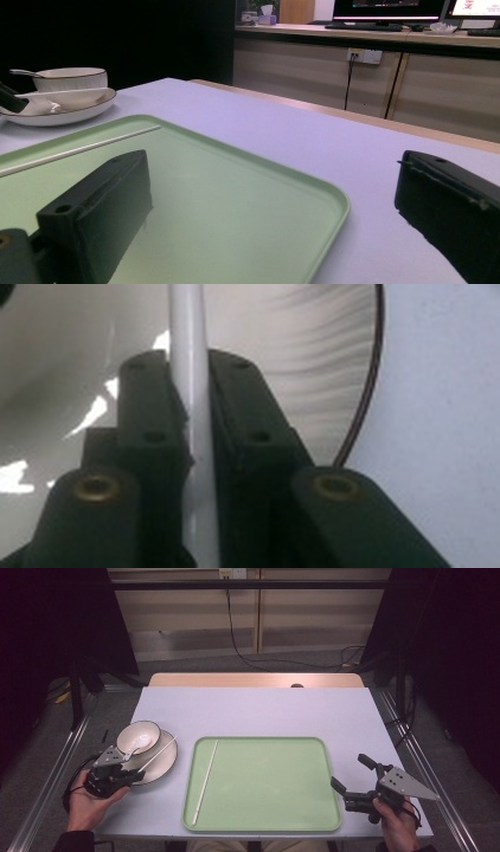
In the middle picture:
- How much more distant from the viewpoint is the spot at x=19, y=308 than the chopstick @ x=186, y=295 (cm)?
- 3.3cm
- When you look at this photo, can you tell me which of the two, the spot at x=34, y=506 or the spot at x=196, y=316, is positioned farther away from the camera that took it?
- the spot at x=34, y=506
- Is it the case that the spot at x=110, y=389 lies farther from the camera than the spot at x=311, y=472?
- yes
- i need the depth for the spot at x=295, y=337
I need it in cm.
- 13.8cm
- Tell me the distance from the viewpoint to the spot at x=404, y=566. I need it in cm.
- 6.2cm
